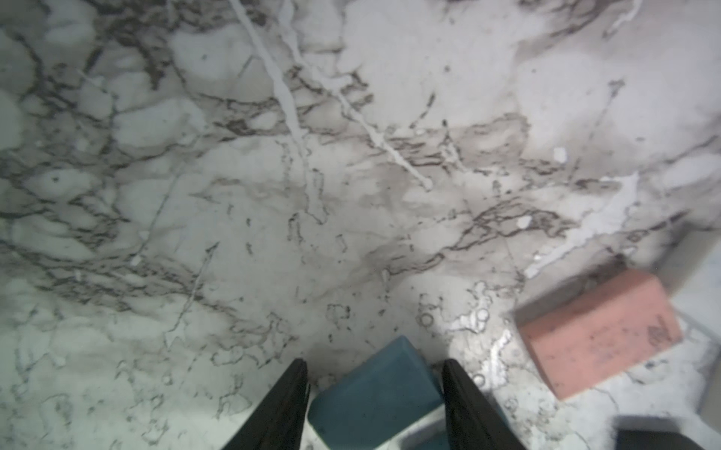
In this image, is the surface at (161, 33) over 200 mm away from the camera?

No.

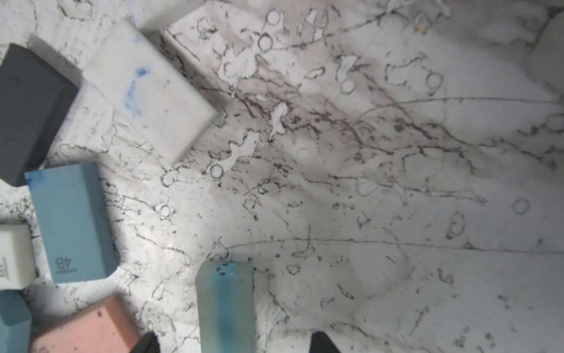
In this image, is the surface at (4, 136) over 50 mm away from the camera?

Yes.

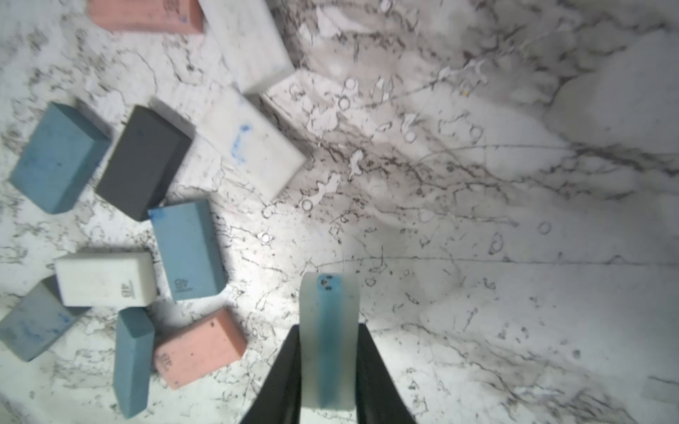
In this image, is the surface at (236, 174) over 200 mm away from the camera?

No.

